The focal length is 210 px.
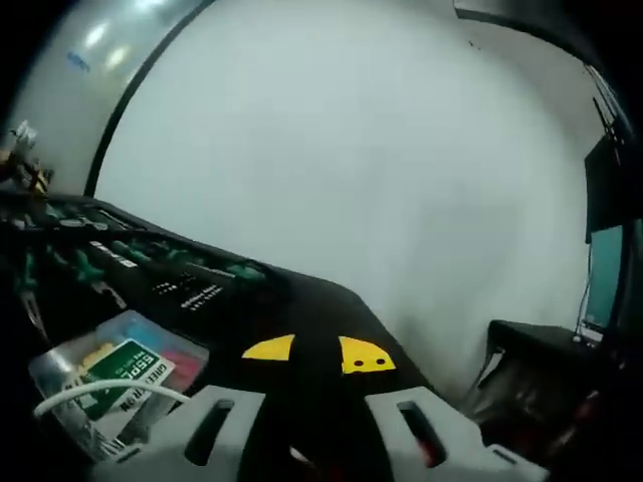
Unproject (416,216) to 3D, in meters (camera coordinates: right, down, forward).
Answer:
(0.305, -0.075, 0.617)

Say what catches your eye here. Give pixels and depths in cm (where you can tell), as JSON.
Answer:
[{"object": "dark monitor", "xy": [608, 261]}, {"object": "toolbox", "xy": [112, 261]}, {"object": "clear packet", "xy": [115, 373]}, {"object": "white wall", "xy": [351, 151], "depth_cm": 60.3}]

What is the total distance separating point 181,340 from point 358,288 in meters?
0.563

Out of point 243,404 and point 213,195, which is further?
point 213,195

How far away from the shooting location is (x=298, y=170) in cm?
60.3

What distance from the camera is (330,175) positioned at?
60.6cm

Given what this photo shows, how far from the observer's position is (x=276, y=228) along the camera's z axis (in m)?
0.609

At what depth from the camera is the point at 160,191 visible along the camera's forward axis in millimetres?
589

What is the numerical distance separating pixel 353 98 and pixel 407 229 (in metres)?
0.471

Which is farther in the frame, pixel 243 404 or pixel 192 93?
pixel 192 93

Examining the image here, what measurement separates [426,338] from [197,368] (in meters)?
0.770

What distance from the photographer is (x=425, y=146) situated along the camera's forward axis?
607 millimetres

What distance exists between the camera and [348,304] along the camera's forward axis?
15.56 inches

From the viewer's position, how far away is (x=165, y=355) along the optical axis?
3.32 inches

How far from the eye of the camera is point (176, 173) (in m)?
0.589

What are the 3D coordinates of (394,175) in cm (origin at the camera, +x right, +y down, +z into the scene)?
(23.2, -20.2, 61.0)

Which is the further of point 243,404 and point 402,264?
point 402,264

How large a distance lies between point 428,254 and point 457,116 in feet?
1.876
